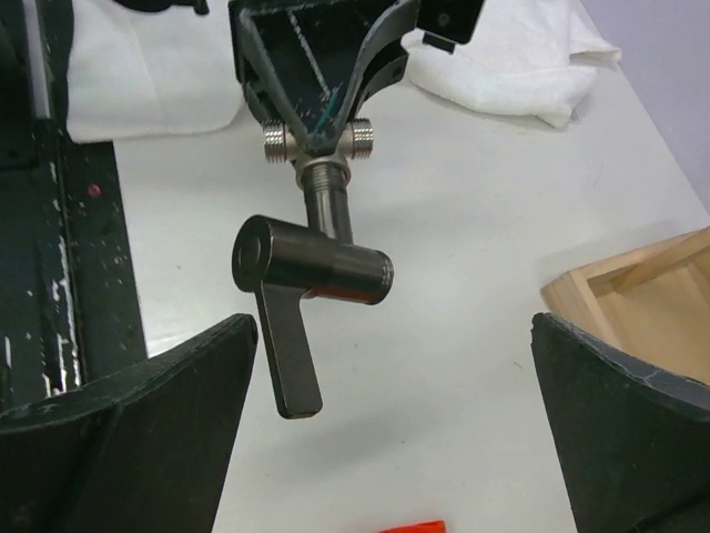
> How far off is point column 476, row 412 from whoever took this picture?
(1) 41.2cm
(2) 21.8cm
1
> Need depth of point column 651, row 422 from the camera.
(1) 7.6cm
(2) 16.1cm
1
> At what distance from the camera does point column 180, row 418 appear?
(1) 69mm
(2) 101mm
2
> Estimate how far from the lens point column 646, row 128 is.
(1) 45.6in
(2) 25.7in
2
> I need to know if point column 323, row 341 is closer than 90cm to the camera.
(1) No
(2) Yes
2
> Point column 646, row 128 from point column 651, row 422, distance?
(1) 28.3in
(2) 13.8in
1
